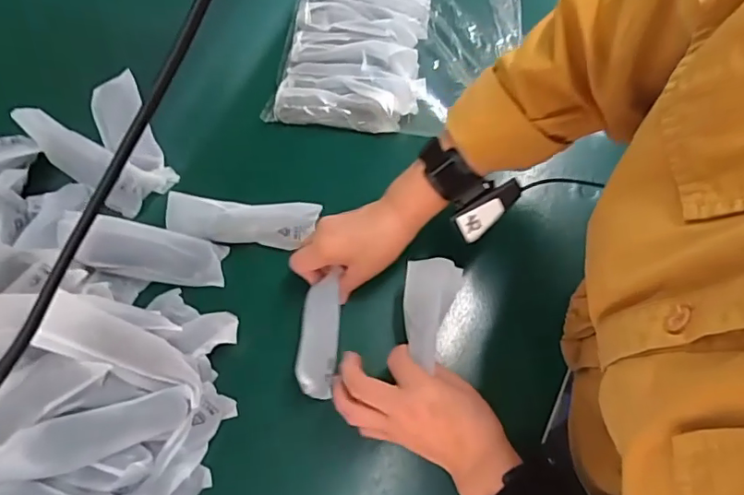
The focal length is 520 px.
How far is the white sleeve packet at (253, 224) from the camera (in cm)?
54.4
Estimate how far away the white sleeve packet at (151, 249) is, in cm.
52.7
